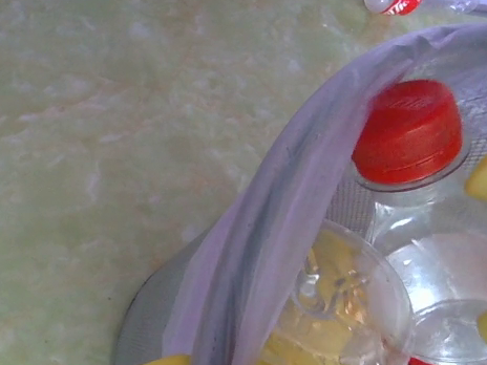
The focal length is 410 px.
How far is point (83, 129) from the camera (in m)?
0.38
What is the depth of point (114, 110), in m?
0.39
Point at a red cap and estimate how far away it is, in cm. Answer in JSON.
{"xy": [406, 132], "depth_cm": 10.7}
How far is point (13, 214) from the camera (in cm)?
33.5
